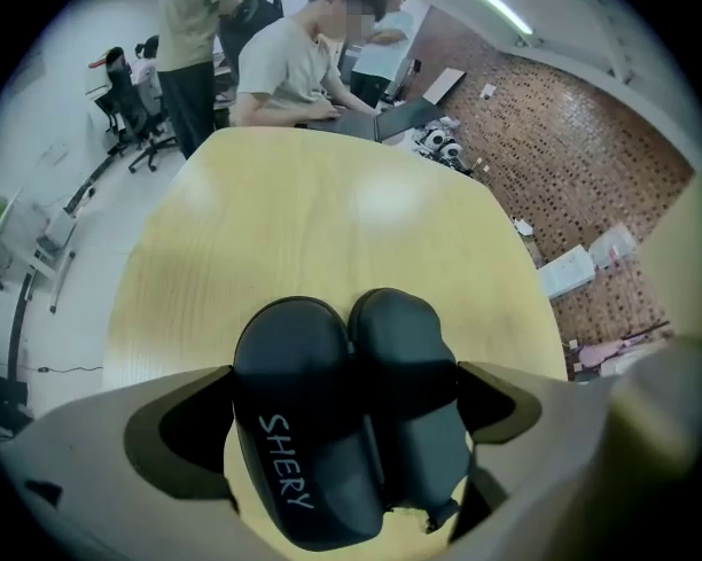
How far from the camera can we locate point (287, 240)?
0.133 metres

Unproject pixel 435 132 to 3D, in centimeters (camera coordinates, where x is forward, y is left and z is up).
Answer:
(233.4, -148.3, 261.4)

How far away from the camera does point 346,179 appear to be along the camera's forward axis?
0.617ft

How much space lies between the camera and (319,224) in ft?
0.486

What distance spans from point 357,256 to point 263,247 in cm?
7.6

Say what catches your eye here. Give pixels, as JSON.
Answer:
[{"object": "glasses case", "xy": [312, 446]}]

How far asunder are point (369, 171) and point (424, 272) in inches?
6.10

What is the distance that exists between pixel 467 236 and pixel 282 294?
236 millimetres

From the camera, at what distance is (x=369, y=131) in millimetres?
541

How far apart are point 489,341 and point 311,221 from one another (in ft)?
0.693

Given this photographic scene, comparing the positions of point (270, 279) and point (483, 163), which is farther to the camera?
point (483, 163)

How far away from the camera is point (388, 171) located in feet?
0.731

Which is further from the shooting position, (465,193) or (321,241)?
(465,193)

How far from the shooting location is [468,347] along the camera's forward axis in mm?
136

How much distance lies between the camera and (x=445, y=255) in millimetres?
177

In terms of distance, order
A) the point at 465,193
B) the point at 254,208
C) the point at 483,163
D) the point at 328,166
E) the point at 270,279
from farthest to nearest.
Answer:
1. the point at 483,163
2. the point at 465,193
3. the point at 328,166
4. the point at 254,208
5. the point at 270,279

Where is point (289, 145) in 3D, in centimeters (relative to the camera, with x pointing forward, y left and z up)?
(19.7, 8.4, 18.8)

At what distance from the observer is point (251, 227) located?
13.0 centimetres
